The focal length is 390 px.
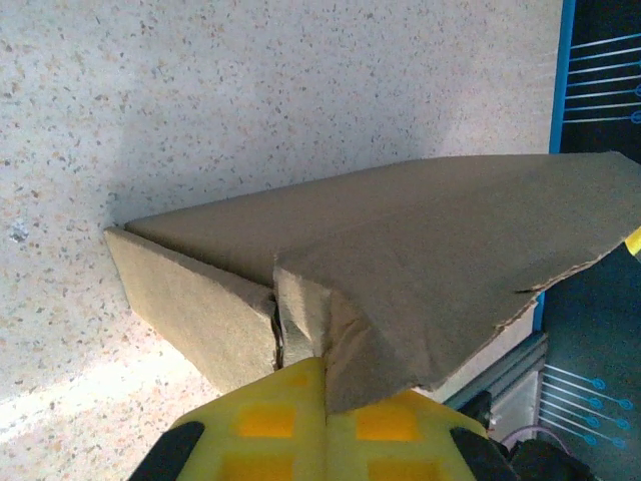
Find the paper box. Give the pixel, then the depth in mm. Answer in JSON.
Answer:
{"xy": [451, 230], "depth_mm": 121}

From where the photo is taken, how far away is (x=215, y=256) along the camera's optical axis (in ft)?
0.452

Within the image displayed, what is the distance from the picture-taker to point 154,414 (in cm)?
24.5

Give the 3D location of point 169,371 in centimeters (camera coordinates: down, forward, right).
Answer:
(8.4, 24.7, -9.6)

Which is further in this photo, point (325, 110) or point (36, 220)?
point (325, 110)

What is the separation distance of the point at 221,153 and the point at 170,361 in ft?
0.445

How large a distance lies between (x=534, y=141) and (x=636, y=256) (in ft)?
1.123

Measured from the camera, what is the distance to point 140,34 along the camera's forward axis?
207 millimetres

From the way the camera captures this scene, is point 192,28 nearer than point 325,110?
Yes

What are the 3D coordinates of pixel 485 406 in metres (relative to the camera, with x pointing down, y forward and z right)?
(0.236, 0.549, 0.234)

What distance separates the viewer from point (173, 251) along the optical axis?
0.157 meters

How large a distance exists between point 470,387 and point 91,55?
558mm

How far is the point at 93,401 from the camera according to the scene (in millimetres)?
220

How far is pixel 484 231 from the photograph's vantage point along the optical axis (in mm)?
124

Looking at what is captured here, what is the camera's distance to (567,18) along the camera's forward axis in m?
0.567

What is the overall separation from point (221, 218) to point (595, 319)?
26.67 inches

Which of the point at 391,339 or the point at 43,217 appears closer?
the point at 391,339

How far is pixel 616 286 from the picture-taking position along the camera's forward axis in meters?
0.597
